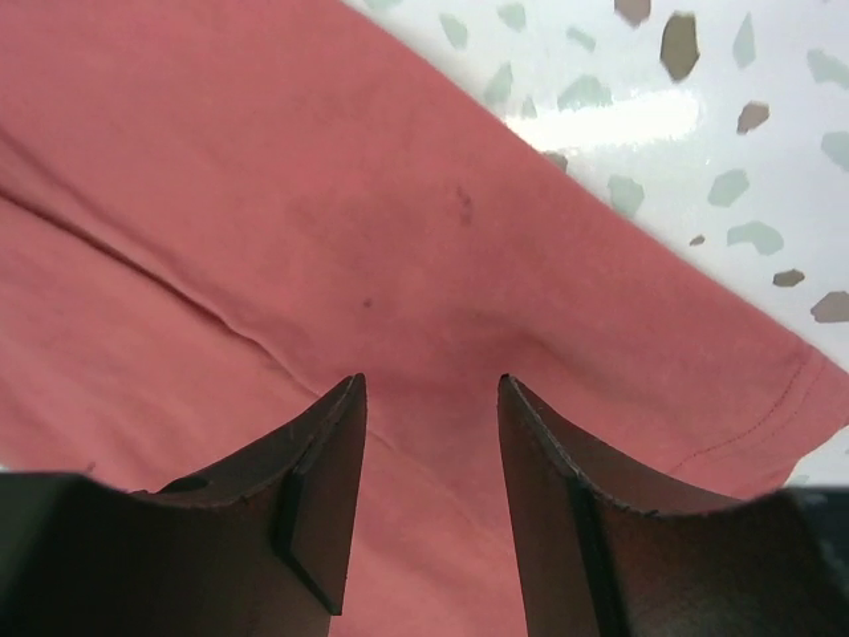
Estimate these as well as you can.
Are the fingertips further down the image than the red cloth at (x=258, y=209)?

Yes.

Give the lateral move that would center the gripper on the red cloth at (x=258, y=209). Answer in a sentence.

The arm's lateral step to align the jaws with the red cloth at (x=258, y=209) is 0.066 m left.

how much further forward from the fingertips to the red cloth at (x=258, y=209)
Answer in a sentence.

For the fingertips to be even with the red cloth at (x=258, y=209), the arm must advance 0.080 m.

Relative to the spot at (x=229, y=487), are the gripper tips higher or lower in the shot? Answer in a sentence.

The gripper tips are higher in the shot.

